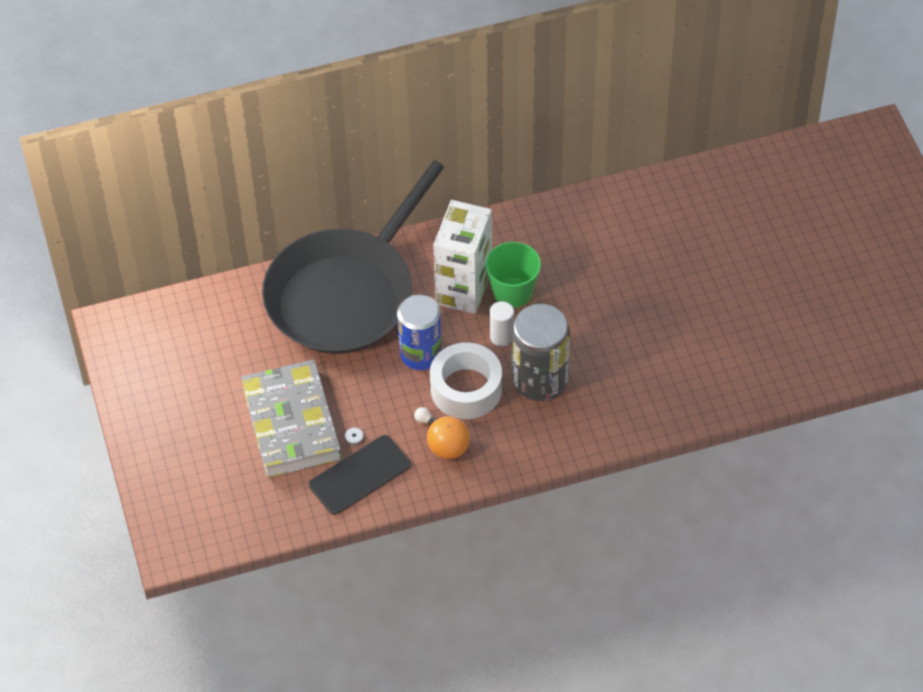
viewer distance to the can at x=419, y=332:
376 centimetres
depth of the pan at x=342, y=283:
394 centimetres
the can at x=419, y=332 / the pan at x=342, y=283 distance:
24 centimetres
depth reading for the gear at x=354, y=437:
377 centimetres
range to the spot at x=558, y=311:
373 centimetres
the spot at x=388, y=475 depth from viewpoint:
373 centimetres
